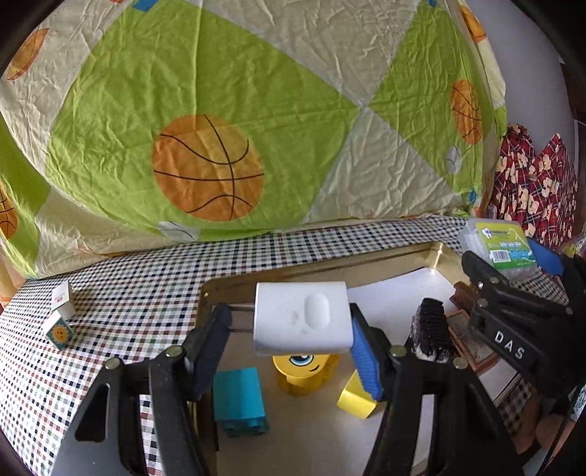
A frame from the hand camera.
Ranking pixel [189, 263] and the white plastic block seen at [302, 317] by depth, the farther comes out as pixel [189, 263].
Of the yellow face toy seen at [302, 374] and the gold tray seen at [316, 266], the shallower in depth is the yellow face toy.
Looking at the large basketball-print quilt seen at [220, 128] and the black brush seen at [432, 330], what sits nearer the lens is the black brush.
Straight-line distance, the black brush seen at [432, 330] to the checked cloth seen at [121, 293]: 37 cm.
A string stretched from the gold tray seen at [316, 266] to the large basketball-print quilt seen at [220, 128] would measure 21 cm.
Between the yellow block seen at [355, 399] and the checked cloth seen at [121, 293], the more distant from the lens is the checked cloth.
